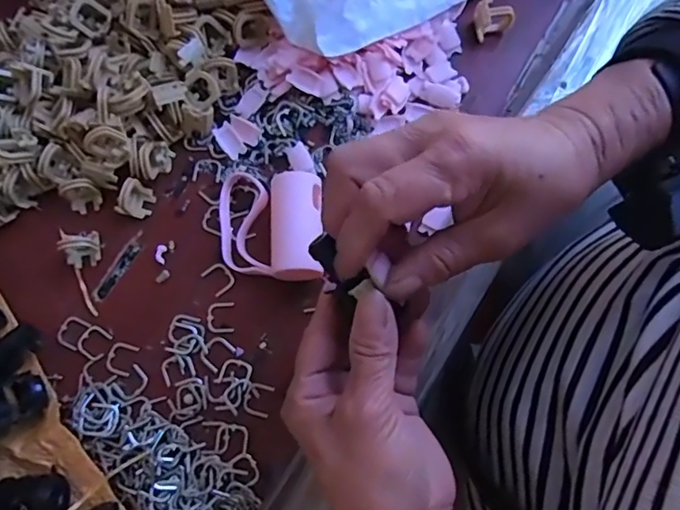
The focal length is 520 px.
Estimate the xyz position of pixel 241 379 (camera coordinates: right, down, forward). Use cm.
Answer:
(-5.9, 7.5, 31.1)

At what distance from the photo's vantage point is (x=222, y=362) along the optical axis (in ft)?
1.032

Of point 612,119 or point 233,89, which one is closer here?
point 612,119

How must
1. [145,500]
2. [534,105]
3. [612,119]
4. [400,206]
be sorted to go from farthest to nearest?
[534,105]
[145,500]
[612,119]
[400,206]

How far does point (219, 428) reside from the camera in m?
0.305

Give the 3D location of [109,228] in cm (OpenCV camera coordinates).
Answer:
(-14.9, -1.7, 33.4)

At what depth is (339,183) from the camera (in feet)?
0.699

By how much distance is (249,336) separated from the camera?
32.0cm

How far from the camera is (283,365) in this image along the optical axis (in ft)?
1.037

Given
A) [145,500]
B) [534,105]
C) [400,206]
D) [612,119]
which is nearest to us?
[400,206]

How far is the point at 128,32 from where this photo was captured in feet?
1.119

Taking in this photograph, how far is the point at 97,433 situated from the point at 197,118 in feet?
0.668

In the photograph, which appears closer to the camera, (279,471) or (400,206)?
(400,206)

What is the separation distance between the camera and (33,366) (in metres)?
0.305

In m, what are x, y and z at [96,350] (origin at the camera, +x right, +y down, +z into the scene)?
(-0.150, 0.059, 0.315)

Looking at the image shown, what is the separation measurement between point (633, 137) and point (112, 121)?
0.920 feet

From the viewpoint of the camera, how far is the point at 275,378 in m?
0.312

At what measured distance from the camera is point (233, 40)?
355 millimetres

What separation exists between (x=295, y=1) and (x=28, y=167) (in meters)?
0.200

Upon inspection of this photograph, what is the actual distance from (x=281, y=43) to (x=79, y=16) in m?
0.132

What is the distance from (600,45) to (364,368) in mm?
279

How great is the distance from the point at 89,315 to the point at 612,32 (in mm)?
384
